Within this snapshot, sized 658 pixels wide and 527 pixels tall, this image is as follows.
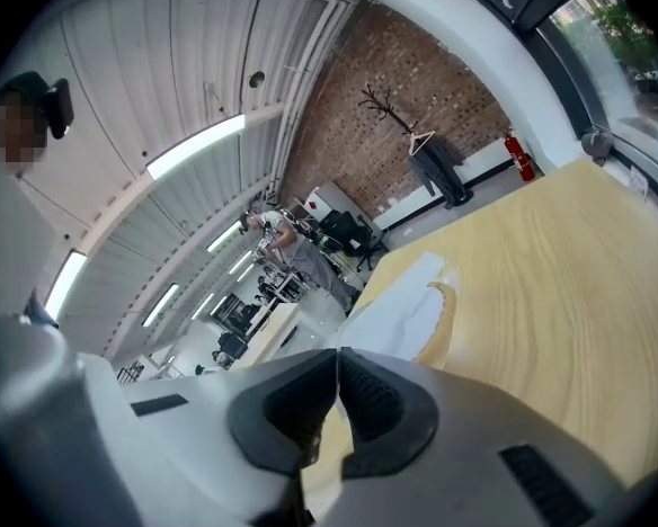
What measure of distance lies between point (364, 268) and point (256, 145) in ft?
9.83

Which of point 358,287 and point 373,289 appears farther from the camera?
point 358,287

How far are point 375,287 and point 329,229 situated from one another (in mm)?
1829

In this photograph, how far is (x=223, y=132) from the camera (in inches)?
59.46

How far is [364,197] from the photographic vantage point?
300.7 cm

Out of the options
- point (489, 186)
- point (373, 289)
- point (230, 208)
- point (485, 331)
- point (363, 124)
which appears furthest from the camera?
point (230, 208)

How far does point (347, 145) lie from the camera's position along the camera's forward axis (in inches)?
94.93

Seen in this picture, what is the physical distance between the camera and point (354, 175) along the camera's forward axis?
109.09 inches

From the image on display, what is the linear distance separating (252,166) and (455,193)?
3639mm

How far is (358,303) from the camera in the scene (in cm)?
49.1

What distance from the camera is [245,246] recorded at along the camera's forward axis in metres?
5.01

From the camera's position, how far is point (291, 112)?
2083mm

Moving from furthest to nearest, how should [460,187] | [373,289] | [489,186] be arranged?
[460,187]
[489,186]
[373,289]

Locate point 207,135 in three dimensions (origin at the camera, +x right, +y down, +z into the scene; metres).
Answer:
(-1.306, -1.357, 1.368)

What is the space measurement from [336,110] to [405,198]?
173.4 cm

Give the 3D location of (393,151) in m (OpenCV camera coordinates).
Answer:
(0.896, -1.596, 2.065)

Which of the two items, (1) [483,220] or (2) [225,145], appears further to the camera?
(2) [225,145]

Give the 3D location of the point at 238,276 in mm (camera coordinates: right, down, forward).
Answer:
(-2832, 396, 5008)

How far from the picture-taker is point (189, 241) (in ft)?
9.85

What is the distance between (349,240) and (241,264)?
401.3cm

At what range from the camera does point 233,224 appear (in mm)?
3652

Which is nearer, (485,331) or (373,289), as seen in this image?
(485,331)

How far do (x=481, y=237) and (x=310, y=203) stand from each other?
3105mm
